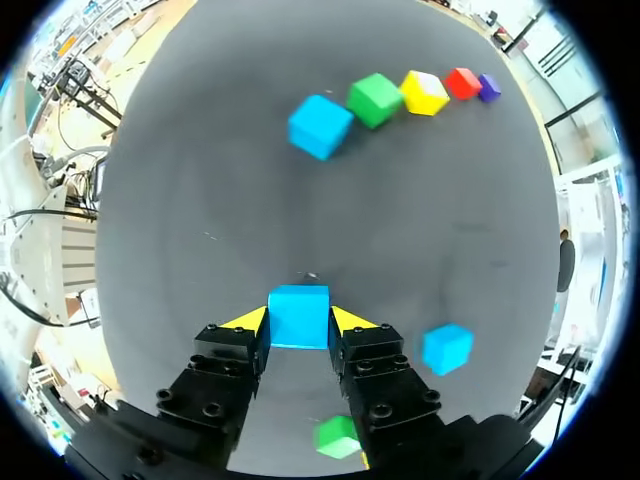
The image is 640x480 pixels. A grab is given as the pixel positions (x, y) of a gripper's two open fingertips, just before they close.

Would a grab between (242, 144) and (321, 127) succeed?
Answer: No

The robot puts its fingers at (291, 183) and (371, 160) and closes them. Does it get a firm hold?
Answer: No

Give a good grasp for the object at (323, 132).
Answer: [[289, 116], [351, 153]]

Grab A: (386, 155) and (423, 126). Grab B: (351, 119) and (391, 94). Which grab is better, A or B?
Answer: B

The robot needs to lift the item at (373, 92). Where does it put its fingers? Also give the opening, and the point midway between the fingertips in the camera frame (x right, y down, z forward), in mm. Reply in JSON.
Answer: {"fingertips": [[334, 80], [410, 134]], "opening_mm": 78, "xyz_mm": [54, -104, 142]}

